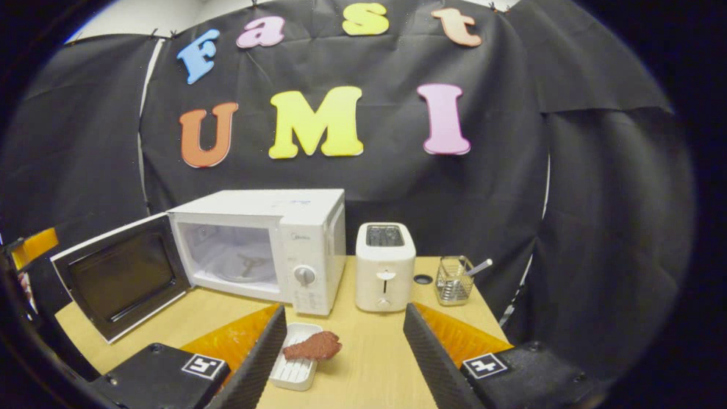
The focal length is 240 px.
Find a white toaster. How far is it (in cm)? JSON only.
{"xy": [384, 252], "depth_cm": 47.9}
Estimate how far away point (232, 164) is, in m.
0.89
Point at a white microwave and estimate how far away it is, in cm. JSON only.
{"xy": [280, 267], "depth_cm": 48.8}
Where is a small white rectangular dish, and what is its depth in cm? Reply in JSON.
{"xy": [293, 371], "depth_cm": 30.2}
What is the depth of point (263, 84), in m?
0.79
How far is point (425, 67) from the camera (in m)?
0.67
